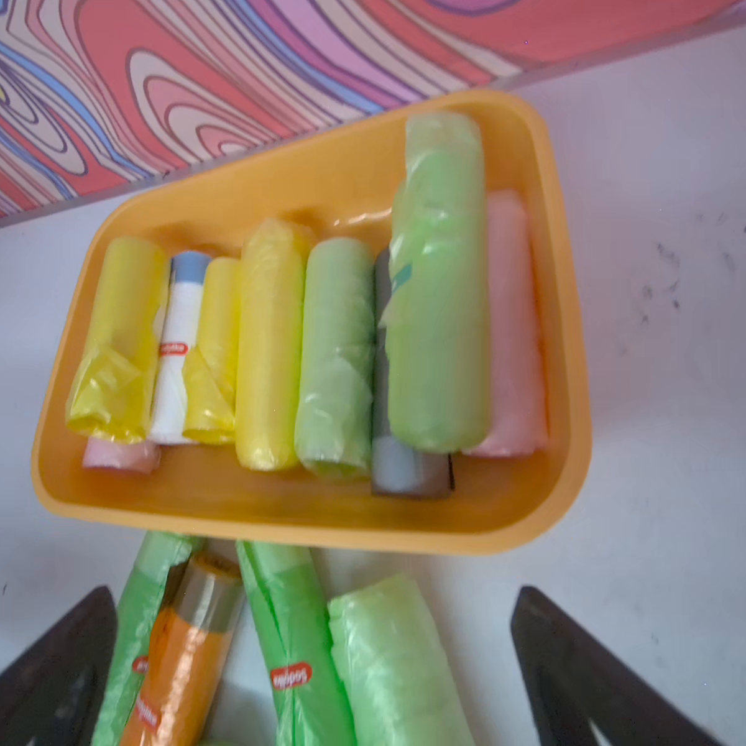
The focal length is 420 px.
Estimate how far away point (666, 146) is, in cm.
26.9
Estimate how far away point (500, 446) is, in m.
0.216
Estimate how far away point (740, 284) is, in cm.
23.0
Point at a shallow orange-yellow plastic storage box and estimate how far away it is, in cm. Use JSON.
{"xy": [326, 182], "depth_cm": 32.0}
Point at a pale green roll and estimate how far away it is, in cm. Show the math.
Location: (339, 293)
Opposite edges: (302, 357), (372, 359)
Size in pixels = sqrt((372 - 302)^2 + (359 - 357)^2) = 70 px
Actual size: about 4.3 cm
Distance from the camera = focal length * actual size / size in pixels = 420 * 4.3 / 70 = 25.8 cm
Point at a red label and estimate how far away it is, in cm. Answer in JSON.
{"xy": [289, 677], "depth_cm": 22.0}
